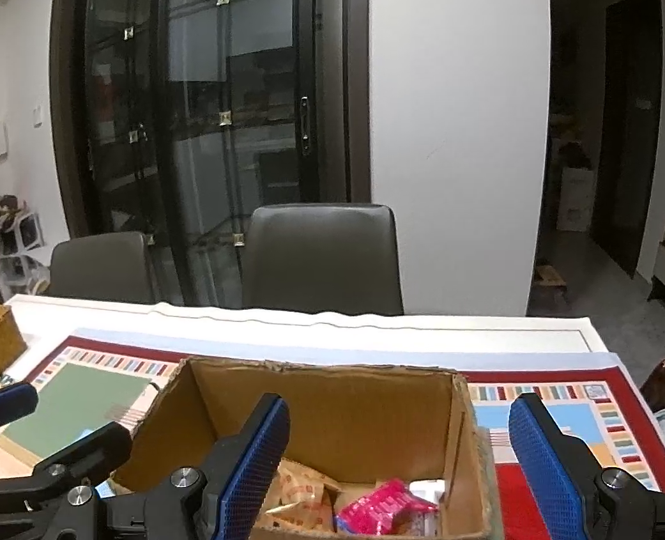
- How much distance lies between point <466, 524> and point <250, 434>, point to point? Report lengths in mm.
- 191 mm
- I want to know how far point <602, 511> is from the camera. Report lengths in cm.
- 5.8 cm
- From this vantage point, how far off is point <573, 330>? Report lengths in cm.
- 55.0 cm
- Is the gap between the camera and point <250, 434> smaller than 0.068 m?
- no
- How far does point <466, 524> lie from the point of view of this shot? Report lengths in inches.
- 8.0 in
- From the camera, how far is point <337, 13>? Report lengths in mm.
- 1193 mm
